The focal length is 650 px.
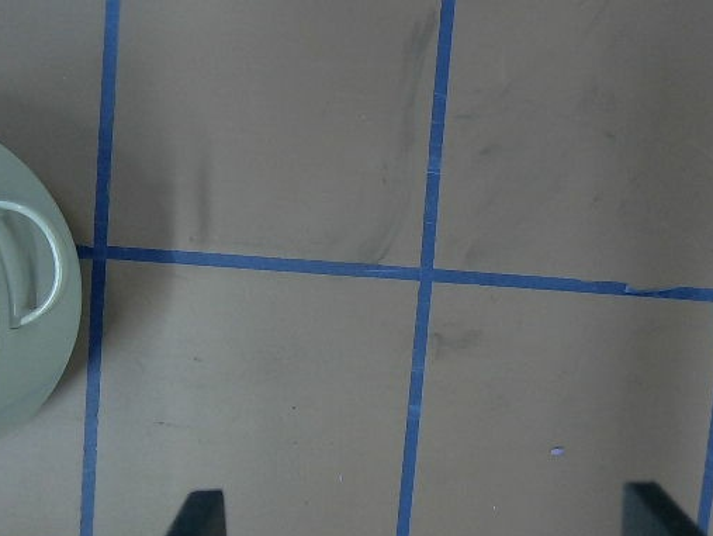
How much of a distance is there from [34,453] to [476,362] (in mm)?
341

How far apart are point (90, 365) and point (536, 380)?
33.7cm

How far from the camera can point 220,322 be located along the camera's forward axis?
0.491 m

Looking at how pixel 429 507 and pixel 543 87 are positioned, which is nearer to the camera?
pixel 543 87

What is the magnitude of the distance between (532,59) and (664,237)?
0.548 feet

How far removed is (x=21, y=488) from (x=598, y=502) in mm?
443

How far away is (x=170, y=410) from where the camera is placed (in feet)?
1.632

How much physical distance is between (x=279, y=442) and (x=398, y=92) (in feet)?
0.913

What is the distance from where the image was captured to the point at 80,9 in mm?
468

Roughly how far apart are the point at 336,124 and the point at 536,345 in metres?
0.225

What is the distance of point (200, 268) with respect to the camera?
0.487m

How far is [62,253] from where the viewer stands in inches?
16.32

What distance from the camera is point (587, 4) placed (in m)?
0.469

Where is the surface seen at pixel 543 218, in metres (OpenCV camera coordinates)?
(0.141, -0.037, 0.484)

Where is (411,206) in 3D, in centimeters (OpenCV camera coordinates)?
(4.1, -4.6, 48.3)

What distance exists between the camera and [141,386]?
1.626 ft

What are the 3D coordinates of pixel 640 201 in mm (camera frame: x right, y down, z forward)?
(214, -50, 483)

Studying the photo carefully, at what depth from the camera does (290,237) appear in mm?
485

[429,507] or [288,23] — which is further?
[429,507]

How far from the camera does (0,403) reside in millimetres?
390
